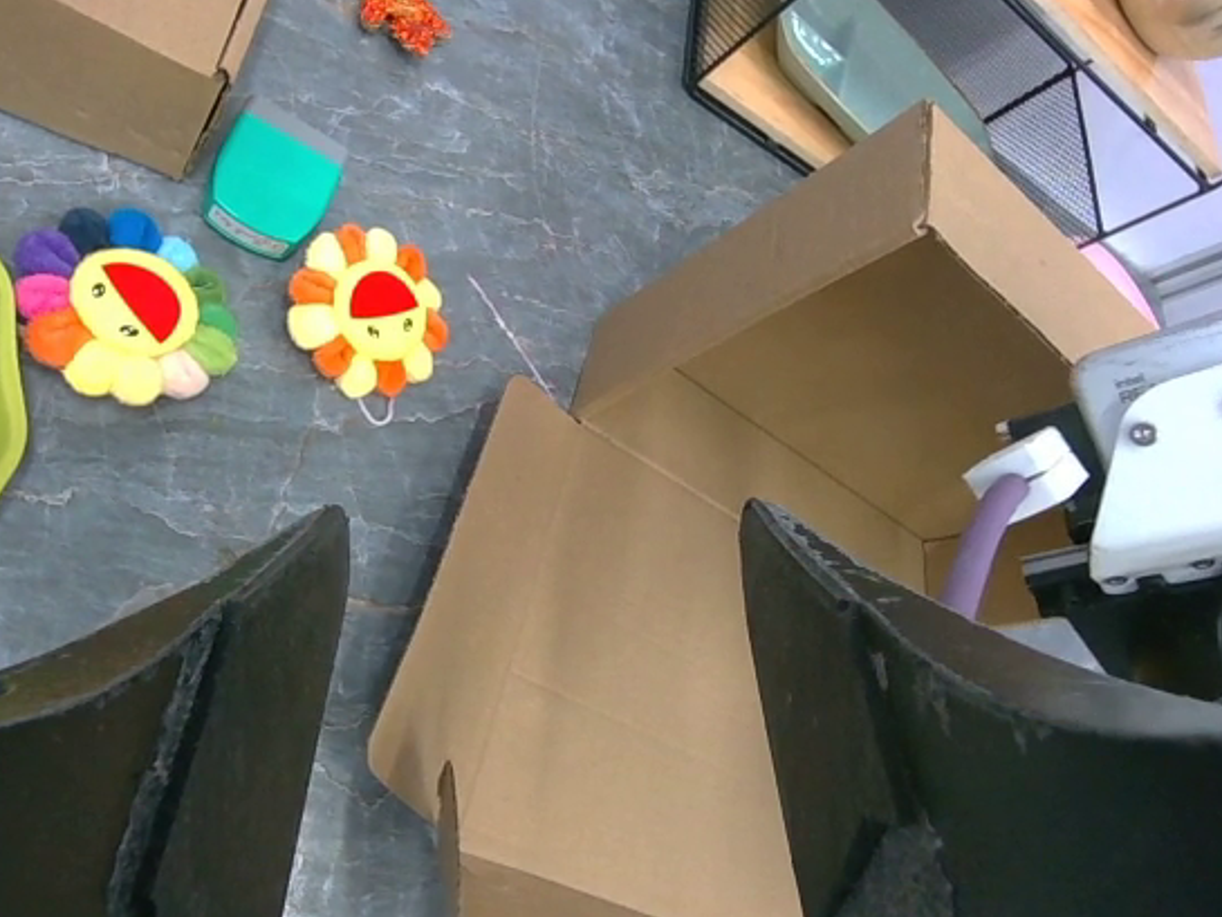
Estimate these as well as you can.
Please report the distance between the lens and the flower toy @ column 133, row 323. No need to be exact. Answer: Approximately 11 in
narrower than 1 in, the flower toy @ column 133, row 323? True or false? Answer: False
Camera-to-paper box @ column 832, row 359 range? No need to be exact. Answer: Approximately 16 in
